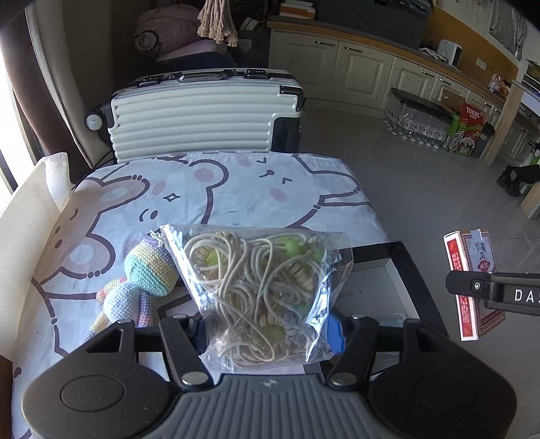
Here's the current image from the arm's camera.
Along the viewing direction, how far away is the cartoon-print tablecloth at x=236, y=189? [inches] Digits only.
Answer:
20
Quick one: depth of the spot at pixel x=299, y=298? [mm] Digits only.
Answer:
122
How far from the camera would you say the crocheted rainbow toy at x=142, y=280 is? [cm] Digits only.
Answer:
30
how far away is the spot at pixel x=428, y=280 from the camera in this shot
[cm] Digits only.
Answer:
61
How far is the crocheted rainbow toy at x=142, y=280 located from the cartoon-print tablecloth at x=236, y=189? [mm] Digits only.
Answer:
281
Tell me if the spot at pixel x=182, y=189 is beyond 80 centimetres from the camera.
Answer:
Nope.
